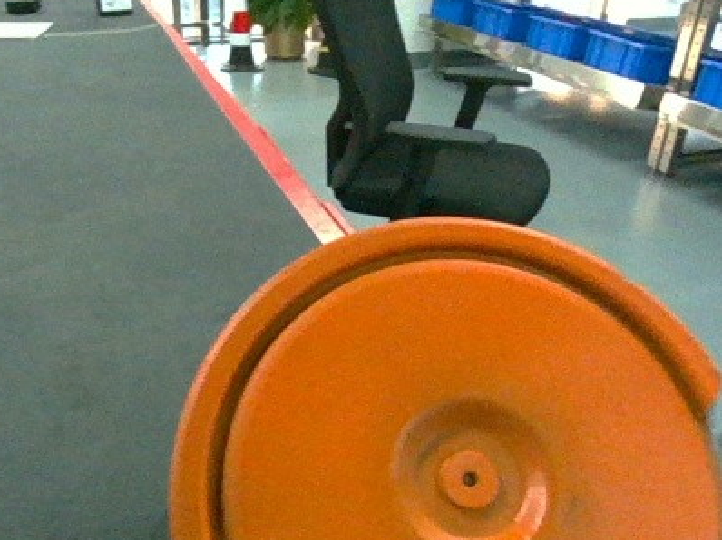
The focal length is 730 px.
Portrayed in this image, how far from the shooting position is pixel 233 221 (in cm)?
70.3

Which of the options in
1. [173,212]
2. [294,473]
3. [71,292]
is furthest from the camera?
[173,212]

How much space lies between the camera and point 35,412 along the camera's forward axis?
43.0cm

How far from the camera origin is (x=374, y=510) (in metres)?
0.07

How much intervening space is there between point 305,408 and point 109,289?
543mm

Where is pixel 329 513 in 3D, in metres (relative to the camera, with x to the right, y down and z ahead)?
(-0.003, 0.022, 0.064)

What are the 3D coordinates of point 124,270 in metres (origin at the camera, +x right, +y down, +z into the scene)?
(-0.199, 0.001, 0.599)

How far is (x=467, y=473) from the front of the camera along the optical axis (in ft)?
0.22

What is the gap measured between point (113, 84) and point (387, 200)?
32.39 inches

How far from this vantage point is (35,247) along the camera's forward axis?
0.63 meters

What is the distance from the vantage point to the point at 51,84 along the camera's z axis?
1.10 m

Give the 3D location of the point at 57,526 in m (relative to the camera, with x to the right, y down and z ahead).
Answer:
(-0.157, 0.133, 0.359)

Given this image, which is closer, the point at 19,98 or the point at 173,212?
the point at 173,212

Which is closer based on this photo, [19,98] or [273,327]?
[273,327]

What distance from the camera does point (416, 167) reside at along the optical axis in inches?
65.37

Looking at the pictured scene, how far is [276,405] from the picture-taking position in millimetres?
64

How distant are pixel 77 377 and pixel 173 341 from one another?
0.07m

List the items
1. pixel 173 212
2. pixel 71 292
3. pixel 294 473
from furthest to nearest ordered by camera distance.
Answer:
pixel 173 212 → pixel 71 292 → pixel 294 473

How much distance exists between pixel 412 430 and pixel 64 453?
0.39 meters

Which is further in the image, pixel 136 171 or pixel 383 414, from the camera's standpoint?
pixel 136 171

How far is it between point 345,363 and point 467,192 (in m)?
1.75

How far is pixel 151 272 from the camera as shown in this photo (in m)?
0.60

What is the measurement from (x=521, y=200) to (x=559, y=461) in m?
1.80
